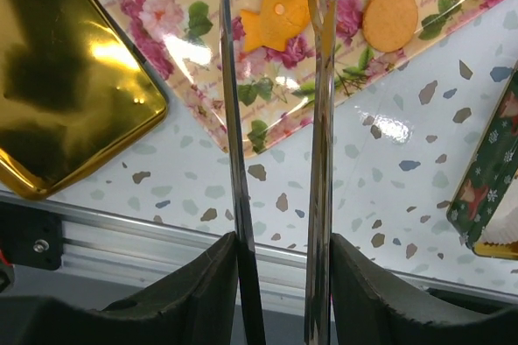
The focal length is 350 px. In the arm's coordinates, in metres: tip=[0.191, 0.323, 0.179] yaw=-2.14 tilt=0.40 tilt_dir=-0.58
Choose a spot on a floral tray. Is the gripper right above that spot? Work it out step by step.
Floral tray: pixel (280, 100)
Going straight down, the gripper lands at: (284, 138)
Offset right in the image ≈ -0.003 m
Offset up in the image ≈ 0.028 m
Image right, in the arm's axes = (cos(yaw), sin(yaw)) = (cos(-2.14), sin(-2.14)) = (-0.539, -0.842)
Image up, in the arm's axes = (-sin(yaw), cos(yaw)) = (0.842, -0.539)
Move = offset right × image right + offset up × image up = -0.003 × (-0.539, -0.842) + 0.028 × (0.842, -0.539) = (0.025, -0.013) m
Target = tip + move = (0.191, 0.323) + (0.025, -0.013) = (0.216, 0.310) m
Length of the move = √(0.025² + (-0.013)²) = 0.028 m
Lined up (within 0.02 m)? 0.028 ≥ 0.02, so no
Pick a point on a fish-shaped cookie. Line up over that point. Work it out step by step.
Fish-shaped cookie: pixel (276, 22)
Going straight down, the gripper lands at: (284, 138)
Offset right in the image ≈ -0.006 m
Offset up in the image ≈ 0.085 m
Image right, in the arm's axes = (cos(yaw), sin(yaw)) = (cos(-2.14), sin(-2.14)) = (-0.539, -0.842)
Image up, in the arm's axes = (-sin(yaw), cos(yaw)) = (0.842, -0.539)
Move = offset right × image right + offset up × image up = -0.006 × (-0.539, -0.842) + 0.085 × (0.842, -0.539) = (0.075, -0.041) m
Target = tip + move = (0.191, 0.323) + (0.075, -0.041) = (0.266, 0.282) m
Length of the move = √(0.075² + (-0.041)²) = 0.085 m
Already lined up (within 0.02 m)? 0.085 ≥ 0.02, so no
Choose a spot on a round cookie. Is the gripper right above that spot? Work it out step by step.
Round cookie: pixel (391, 17)
Going straight down, the gripper lands at: (284, 138)
Offset right in the image ≈ 0.077 m
Offset up in the image ≈ 0.089 m
Image right, in the arm's axes = (cos(yaw), sin(yaw)) = (cos(-2.14), sin(-2.14)) = (-0.539, -0.842)
Image up, in the arm's axes = (-sin(yaw), cos(yaw)) = (0.842, -0.539)
Move = offset right × image right + offset up × image up = 0.077 × (-0.539, -0.842) + 0.089 × (0.842, -0.539) = (0.033, -0.113) m
Target = tip + move = (0.191, 0.323) + (0.033, -0.113) = (0.224, 0.210) m
Length of the move = √(0.033² + (-0.113)²) = 0.118 m
Lined up (within 0.02 m)? 0.118 ≥ 0.02, so no
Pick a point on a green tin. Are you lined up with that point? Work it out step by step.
Green tin: pixel (503, 134)
Going straight down, the gripper lands at: (284, 138)
Offset right in the image ≈ 0.179 m
Offset up in the image ≈ 0.006 m
Image right, in the arm's axes = (cos(yaw), sin(yaw)) = (cos(-2.14), sin(-2.14)) = (-0.539, -0.842)
Image up, in the arm's axes = (-sin(yaw), cos(yaw)) = (0.842, -0.539)
Move = offset right × image right + offset up × image up = 0.179 × (-0.539, -0.842) + 0.006 × (0.842, -0.539) = (-0.091, -0.154) m
Target = tip + move = (0.191, 0.323) + (-0.091, -0.154) = (0.100, 0.169) m
Length of the move = √((-0.091)² + (-0.154)²) = 0.179 m
Lined up (within 0.02 m)? 0.179 ≥ 0.02, so no
